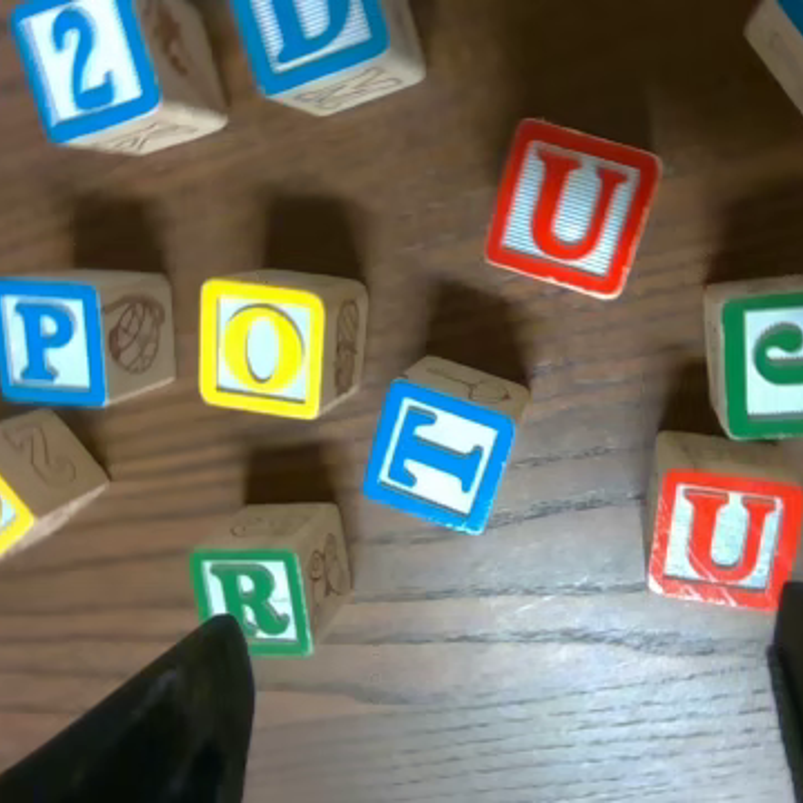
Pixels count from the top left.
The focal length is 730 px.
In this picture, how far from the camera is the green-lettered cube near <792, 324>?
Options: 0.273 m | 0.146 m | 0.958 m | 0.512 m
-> 0.146 m
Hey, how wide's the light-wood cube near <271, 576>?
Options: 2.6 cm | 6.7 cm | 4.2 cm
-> 4.2 cm
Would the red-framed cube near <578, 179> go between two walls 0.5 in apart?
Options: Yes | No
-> No
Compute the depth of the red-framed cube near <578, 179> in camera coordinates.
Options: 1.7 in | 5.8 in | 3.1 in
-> 5.8 in
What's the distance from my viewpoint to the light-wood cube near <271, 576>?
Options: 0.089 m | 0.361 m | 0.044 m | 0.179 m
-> 0.179 m
